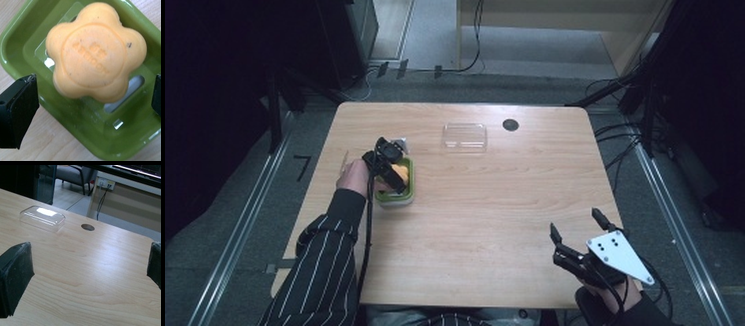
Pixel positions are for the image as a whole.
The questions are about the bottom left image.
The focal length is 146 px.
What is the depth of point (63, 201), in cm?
221.9
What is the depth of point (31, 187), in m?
1.295
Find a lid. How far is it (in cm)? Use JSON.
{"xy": [42, 216], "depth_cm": 46.2}
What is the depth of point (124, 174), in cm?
122.1
